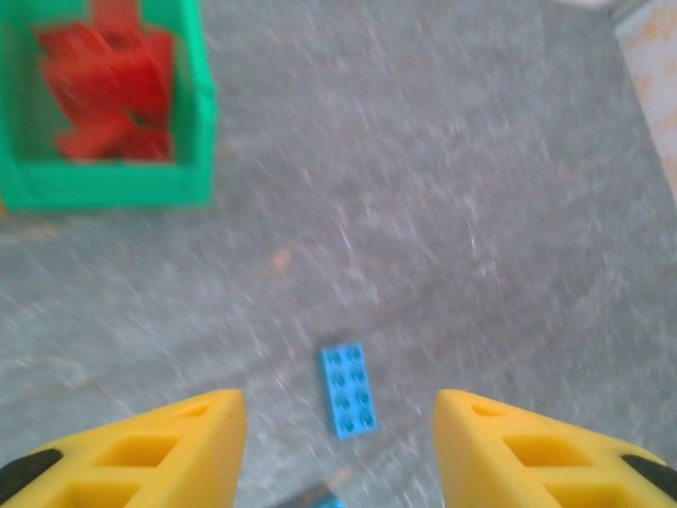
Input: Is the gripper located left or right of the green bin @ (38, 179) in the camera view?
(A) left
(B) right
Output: B
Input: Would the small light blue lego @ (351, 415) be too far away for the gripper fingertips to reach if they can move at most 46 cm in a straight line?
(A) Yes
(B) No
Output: B
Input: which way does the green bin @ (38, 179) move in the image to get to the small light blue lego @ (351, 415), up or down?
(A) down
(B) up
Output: A
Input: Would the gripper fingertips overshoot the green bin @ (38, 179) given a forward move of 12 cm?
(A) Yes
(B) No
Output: B
